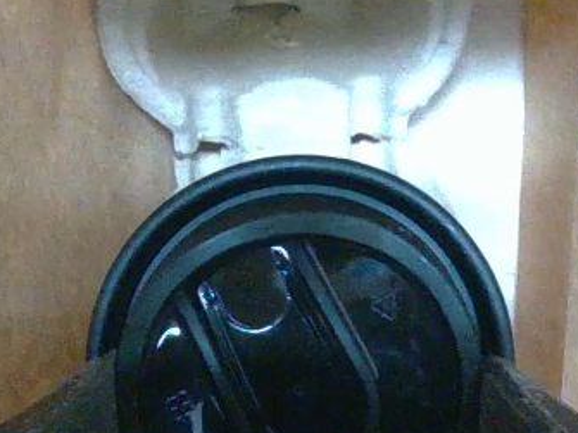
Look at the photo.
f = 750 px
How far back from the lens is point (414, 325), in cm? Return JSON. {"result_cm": 13.9}
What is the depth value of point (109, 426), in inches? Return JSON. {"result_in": 4.9}
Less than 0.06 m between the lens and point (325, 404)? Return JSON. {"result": false}
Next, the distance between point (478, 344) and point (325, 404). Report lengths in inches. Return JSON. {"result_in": 1.2}
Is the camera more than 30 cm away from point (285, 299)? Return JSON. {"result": false}
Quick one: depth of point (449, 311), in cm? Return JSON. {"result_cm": 13.8}
